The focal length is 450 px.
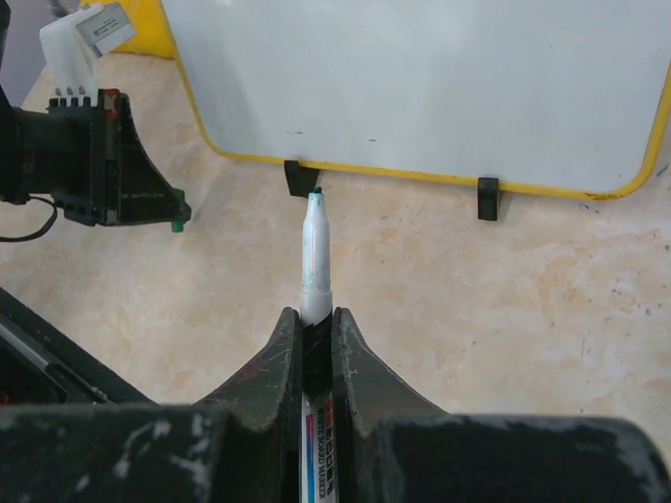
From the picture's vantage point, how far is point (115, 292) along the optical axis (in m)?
0.448

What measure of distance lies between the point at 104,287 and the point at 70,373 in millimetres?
89

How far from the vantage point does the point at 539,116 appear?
26.6 cm

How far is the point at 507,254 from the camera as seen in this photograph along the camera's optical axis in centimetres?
31.7

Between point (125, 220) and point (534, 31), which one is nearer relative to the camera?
point (534, 31)

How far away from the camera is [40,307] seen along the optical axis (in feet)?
1.587

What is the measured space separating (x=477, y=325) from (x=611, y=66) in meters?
0.172

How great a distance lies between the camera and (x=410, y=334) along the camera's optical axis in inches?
12.81

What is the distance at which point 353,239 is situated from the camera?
0.366 meters

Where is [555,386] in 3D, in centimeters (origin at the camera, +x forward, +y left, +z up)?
(28.1, -13.7, -8.4)

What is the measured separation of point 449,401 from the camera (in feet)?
0.989

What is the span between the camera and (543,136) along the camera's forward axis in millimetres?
272

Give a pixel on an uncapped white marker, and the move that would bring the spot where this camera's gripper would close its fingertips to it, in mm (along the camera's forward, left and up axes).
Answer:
[315,252], offset (-16, 2, 21)

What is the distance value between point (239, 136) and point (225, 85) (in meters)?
0.044

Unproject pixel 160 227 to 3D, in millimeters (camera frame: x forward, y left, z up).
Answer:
(452, 174, 24)

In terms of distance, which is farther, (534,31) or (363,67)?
(363,67)

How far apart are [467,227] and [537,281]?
0.062m

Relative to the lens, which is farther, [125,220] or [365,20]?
[125,220]
